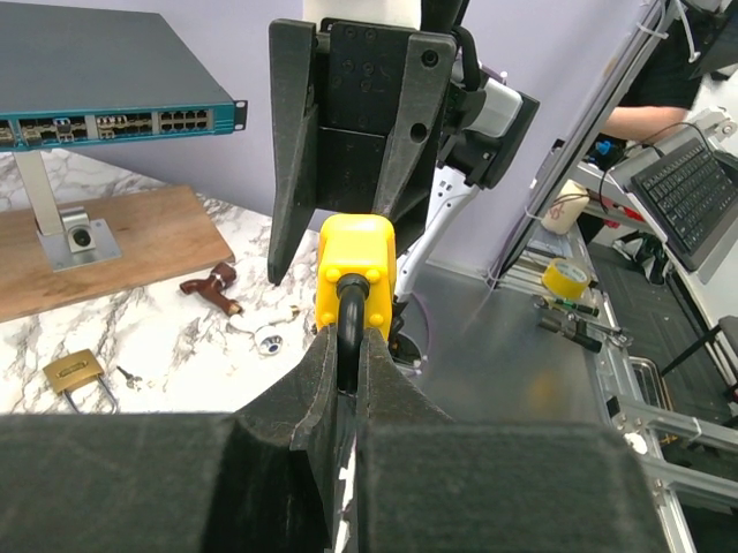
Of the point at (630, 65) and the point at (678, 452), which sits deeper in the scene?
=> the point at (678, 452)
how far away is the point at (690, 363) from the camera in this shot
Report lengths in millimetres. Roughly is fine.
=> 2292 millimetres
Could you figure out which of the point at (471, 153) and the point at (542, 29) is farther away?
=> the point at (542, 29)
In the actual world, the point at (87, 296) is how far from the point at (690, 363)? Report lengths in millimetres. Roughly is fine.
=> 2650 millimetres
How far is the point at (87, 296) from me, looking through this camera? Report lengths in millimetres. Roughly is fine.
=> 674 millimetres
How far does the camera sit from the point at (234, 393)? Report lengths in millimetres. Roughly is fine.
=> 641 millimetres
